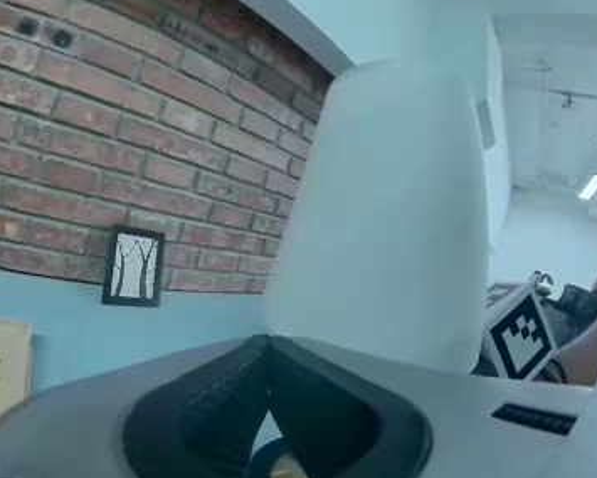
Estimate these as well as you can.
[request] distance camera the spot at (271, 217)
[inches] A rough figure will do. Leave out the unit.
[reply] 27
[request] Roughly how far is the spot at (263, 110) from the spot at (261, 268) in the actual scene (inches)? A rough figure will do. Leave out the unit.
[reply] 17
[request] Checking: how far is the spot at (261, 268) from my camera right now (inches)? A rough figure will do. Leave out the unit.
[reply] 29
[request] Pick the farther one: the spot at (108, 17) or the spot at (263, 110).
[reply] spot at (263, 110)
